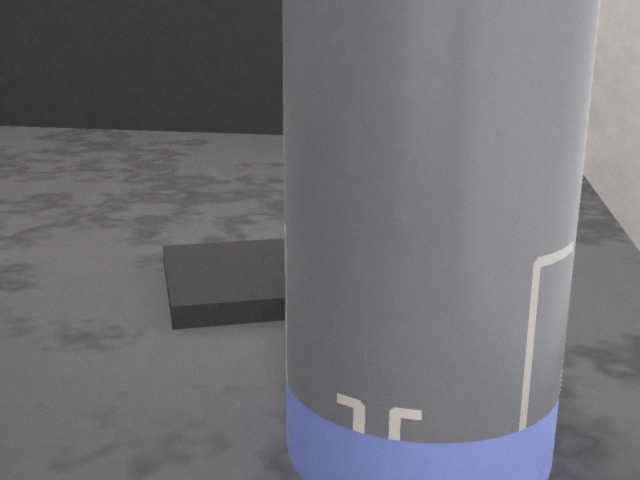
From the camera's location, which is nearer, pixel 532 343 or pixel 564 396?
pixel 532 343

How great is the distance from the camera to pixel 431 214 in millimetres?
113

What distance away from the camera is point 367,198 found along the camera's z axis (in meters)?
0.115

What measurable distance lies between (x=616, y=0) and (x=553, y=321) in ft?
9.116

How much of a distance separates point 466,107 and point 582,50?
0.071 feet

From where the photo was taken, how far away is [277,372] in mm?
181

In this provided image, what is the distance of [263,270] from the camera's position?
0.230 meters

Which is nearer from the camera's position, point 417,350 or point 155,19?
point 417,350

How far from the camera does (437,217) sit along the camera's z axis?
113 millimetres

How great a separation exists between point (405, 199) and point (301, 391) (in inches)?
1.67

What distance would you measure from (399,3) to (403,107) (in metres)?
0.014

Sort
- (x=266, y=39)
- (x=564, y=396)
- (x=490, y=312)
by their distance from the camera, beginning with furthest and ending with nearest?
(x=266, y=39)
(x=564, y=396)
(x=490, y=312)

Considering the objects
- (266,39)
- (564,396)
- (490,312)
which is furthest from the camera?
(266,39)

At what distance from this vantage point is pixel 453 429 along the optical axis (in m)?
0.123

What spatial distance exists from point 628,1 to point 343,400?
277.7 centimetres

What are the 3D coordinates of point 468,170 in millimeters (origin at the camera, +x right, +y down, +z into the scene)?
(21, -10, 111)

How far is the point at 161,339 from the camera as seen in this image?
19.8cm

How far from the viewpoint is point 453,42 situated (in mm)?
106

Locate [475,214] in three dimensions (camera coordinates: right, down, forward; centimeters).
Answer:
(2.3, -0.4, 11.3)

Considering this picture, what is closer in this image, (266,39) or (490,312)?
(490,312)

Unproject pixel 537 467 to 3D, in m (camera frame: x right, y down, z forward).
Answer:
(0.038, 0.039, 0.134)

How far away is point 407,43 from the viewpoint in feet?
0.350
